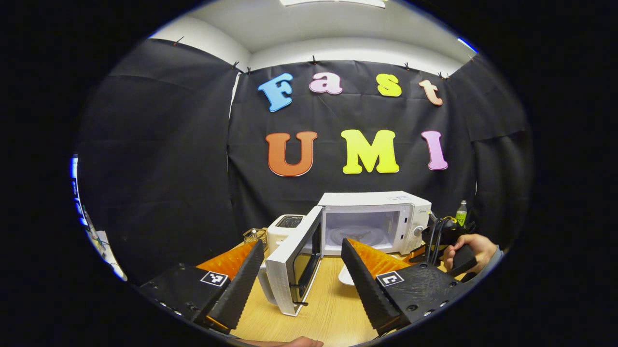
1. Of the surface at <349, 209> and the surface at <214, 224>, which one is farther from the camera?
The surface at <214, 224>.
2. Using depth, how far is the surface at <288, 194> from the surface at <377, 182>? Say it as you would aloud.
Fifty-four centimetres.
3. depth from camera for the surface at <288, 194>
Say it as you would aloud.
Ninety-two centimetres.
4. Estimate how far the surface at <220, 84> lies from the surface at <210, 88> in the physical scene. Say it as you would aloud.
Twelve centimetres.
